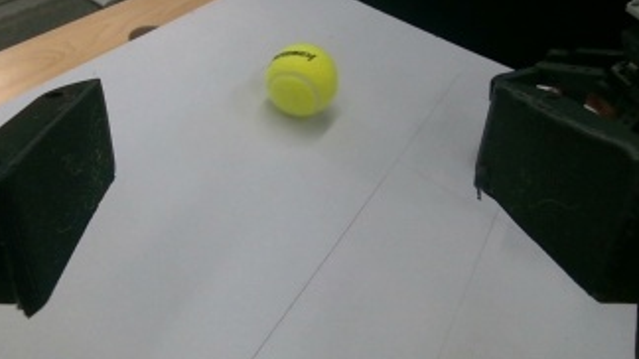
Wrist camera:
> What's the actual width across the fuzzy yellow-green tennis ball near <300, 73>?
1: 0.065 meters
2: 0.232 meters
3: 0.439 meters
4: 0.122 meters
1
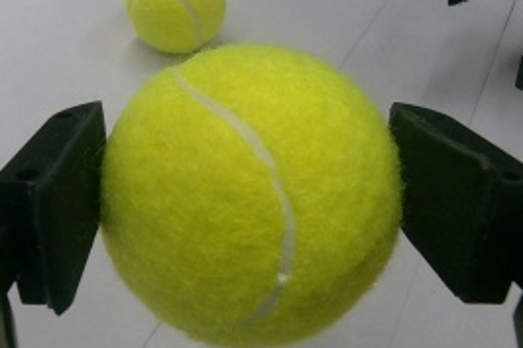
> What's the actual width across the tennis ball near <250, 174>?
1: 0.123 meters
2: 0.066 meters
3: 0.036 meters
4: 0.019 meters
2
